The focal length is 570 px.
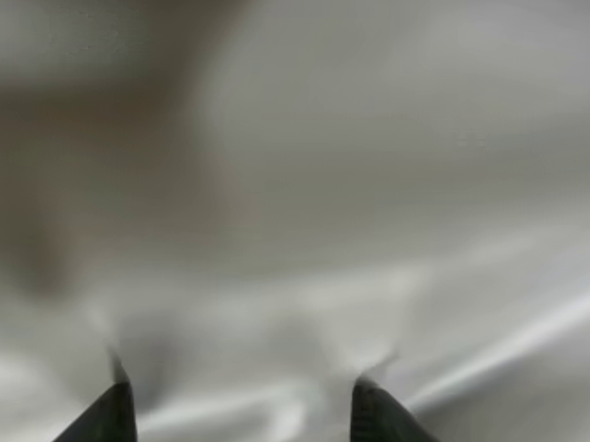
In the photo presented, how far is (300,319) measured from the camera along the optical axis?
0.094 metres

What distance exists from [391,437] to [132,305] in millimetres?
42

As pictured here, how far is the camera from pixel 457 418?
117 millimetres

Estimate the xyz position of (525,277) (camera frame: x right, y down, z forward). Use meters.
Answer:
(0.036, 0.009, 0.094)

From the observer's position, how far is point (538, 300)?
97 millimetres

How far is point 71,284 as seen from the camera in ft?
0.277

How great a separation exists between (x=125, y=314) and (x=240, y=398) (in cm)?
2.9

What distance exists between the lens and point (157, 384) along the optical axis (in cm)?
10.1

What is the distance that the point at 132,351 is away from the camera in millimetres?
94

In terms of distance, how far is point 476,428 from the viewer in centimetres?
12.0

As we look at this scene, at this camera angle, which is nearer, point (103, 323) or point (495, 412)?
point (103, 323)

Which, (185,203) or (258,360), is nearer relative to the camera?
(185,203)

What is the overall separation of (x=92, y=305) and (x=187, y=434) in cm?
3.8

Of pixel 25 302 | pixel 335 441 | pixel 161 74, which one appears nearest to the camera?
pixel 161 74

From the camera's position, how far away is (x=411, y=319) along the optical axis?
0.317ft

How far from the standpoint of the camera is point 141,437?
11.1 centimetres

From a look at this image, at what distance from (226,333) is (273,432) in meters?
0.030

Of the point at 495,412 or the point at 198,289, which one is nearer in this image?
the point at 198,289

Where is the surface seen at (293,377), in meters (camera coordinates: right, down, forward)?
(-0.001, 0.028, 0.103)

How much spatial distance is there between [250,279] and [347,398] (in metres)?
0.036

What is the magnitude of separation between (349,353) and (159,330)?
0.033 meters

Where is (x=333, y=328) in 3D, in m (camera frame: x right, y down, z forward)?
(0.006, 0.018, 0.096)

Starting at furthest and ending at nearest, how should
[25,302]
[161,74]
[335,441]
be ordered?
1. [335,441]
2. [25,302]
3. [161,74]
